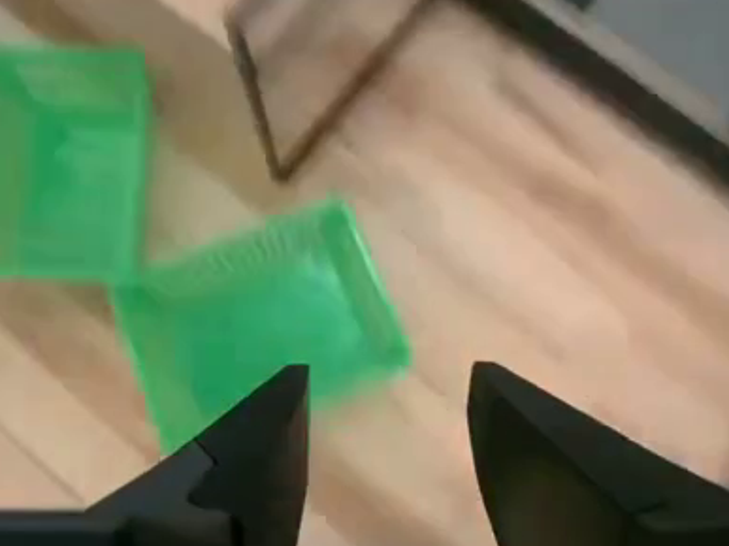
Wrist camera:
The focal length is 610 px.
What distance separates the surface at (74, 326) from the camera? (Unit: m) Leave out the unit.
0.413
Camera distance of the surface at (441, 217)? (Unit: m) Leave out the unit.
0.443
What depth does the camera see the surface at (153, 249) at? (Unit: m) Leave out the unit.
0.428
